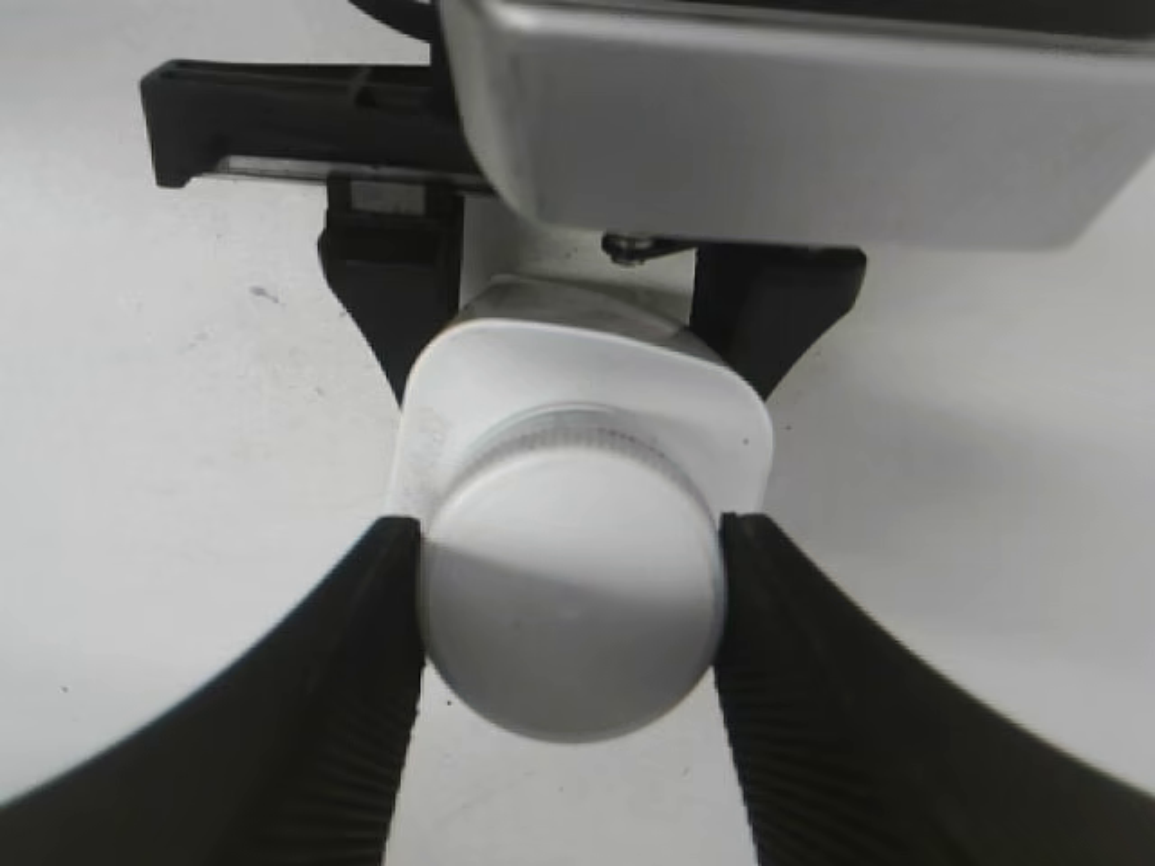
(1) Set the gripper width for the cap: how wide is it?
Solution: around 1.5 inches
(2) Let me know the depth of the cap.
Solution: around 4.2 inches
